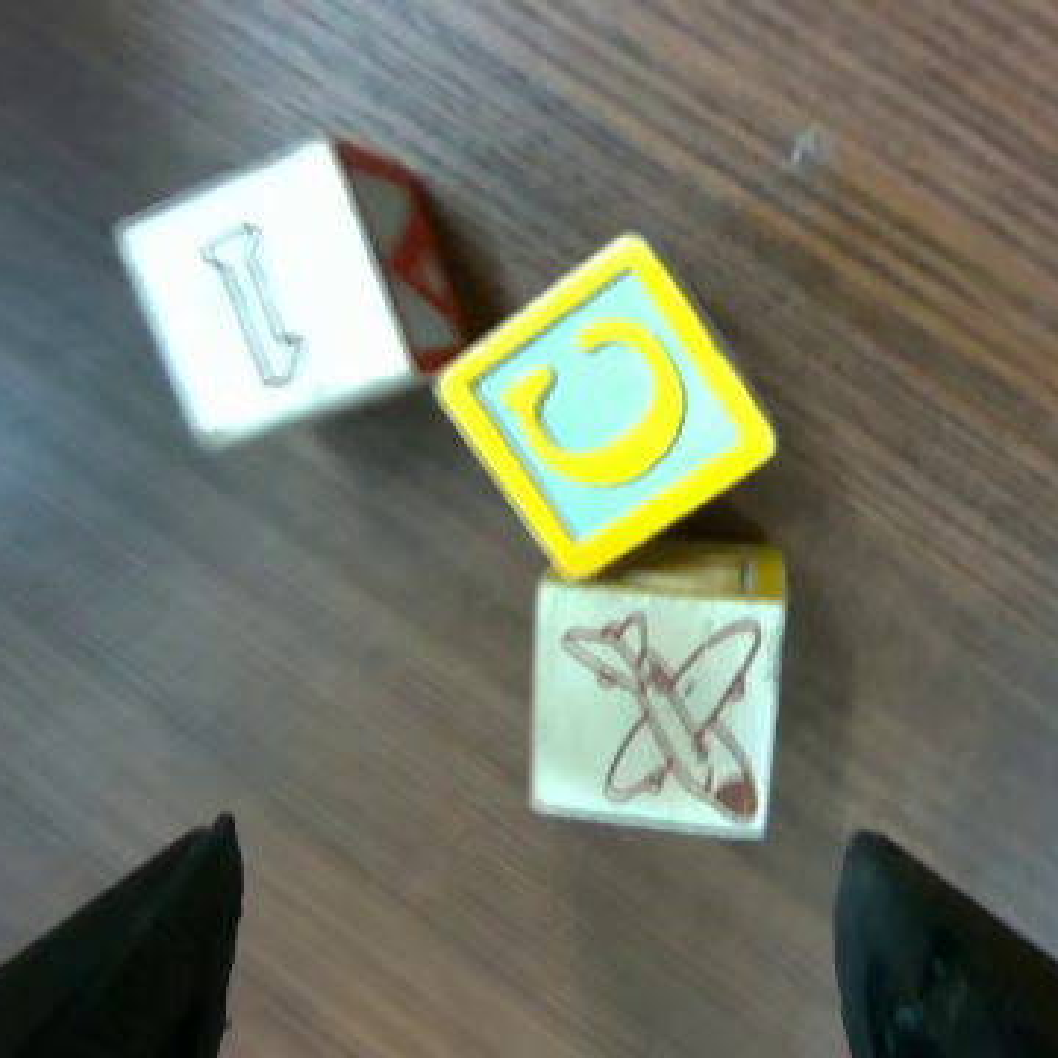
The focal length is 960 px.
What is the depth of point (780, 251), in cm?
12.7
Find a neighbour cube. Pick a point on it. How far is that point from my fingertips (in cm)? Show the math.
Where the fingertips would meet: at (535, 876), depth ≈ 9.5 cm
Neighbour cube: at (601, 409), depth ≈ 10.8 cm
Forward = object depth − fingertip depth = 10.8 − 9.5 = 1.3 cm
Right of the fingertips ≈ 0.7 cm
Down from the fingertips ≈ -4.8 cm
Distance = √(forward² + right² + down²) = √(1.3² + 0.7² + (-4.8)²) = 5.0 cm
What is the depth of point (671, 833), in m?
0.150
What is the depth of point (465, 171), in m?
0.134
